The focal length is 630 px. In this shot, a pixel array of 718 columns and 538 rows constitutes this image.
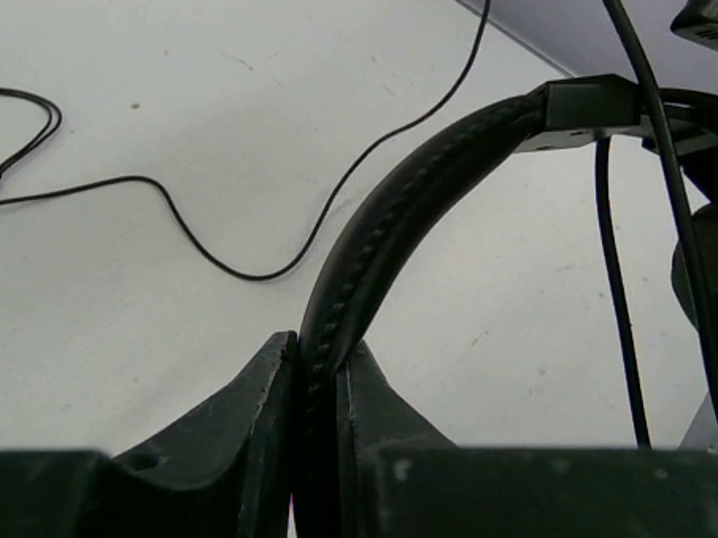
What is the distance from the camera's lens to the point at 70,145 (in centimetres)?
46.4

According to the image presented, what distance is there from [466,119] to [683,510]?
11.2cm

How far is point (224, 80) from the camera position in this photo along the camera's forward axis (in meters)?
0.545

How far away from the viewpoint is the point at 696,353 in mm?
502

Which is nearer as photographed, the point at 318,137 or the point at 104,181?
the point at 104,181

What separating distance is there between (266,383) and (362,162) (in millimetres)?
432

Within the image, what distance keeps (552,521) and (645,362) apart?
501 mm

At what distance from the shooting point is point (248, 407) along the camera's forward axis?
99 millimetres

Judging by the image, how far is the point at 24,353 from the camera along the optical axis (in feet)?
1.212

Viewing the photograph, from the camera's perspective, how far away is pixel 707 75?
2.155 feet

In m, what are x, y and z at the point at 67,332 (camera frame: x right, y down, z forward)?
(-0.182, 0.040, 0.383)

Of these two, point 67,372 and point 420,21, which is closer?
point 67,372

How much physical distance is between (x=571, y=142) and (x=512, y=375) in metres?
0.322

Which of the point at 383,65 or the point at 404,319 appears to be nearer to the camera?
the point at 404,319

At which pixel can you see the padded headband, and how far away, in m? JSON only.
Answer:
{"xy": [378, 235], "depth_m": 0.126}

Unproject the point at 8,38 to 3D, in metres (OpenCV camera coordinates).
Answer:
(-0.291, -0.191, 0.509)

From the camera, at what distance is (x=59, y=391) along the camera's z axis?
362mm

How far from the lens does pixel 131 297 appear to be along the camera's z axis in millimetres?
407
